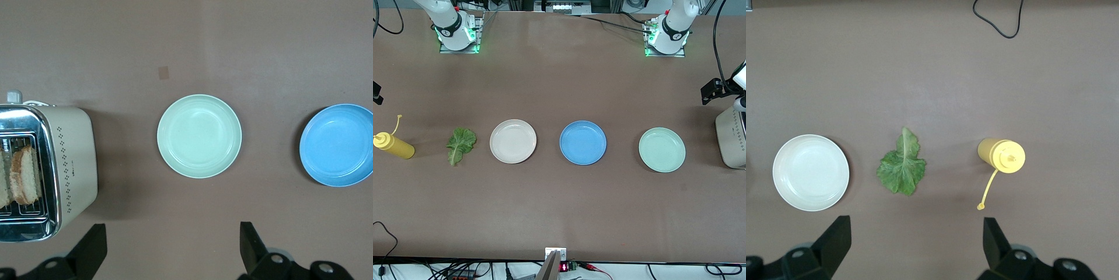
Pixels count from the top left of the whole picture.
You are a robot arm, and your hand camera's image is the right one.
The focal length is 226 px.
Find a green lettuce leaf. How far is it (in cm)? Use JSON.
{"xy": [902, 166], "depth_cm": 58.2}
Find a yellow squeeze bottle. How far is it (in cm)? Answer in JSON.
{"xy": [1002, 156], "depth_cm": 41.9}
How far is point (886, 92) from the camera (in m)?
0.586
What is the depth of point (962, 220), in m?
0.597
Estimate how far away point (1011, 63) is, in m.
0.579
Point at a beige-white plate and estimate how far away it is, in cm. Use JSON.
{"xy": [811, 172], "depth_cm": 59.0}
